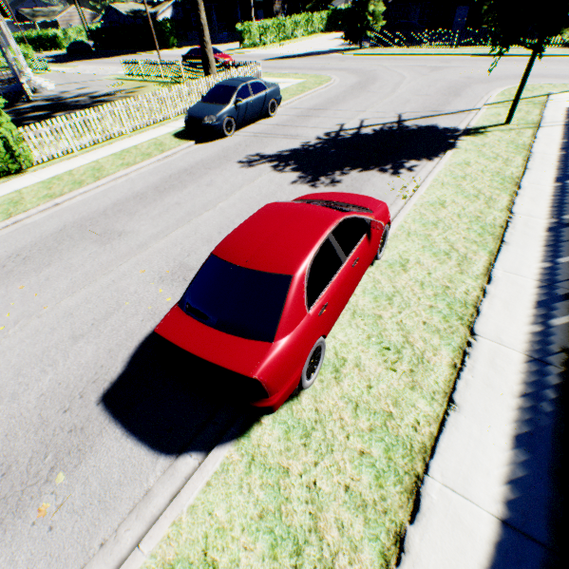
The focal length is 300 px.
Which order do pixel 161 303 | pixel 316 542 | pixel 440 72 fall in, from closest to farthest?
1. pixel 316 542
2. pixel 161 303
3. pixel 440 72

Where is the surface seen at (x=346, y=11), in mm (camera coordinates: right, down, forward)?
(10100, -44767, 49812)

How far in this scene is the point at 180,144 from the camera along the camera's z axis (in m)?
11.9

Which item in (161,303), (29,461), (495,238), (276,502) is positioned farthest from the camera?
(495,238)

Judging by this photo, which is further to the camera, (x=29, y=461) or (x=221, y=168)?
(x=221, y=168)

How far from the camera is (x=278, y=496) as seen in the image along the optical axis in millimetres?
3239

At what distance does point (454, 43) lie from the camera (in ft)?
83.2

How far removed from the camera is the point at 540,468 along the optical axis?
10.8ft

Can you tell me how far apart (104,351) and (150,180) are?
270 inches

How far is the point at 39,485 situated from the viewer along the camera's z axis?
3.54 metres

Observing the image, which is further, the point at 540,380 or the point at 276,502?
the point at 540,380

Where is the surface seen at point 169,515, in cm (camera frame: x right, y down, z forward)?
(-120, 241, 317)

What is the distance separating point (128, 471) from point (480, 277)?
611 cm

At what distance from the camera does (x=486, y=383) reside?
402 centimetres

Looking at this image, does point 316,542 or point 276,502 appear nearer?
point 316,542

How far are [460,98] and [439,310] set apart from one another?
571 inches

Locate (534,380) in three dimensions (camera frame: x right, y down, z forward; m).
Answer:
(3.26, 1.25, 4.01)

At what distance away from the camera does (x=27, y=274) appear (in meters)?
6.54

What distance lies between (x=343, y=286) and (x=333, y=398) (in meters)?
1.49

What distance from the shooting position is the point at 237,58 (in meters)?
30.9

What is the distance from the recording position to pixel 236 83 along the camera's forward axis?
1258 cm

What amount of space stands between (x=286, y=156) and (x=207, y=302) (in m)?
8.35

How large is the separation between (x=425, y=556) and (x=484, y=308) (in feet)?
11.7
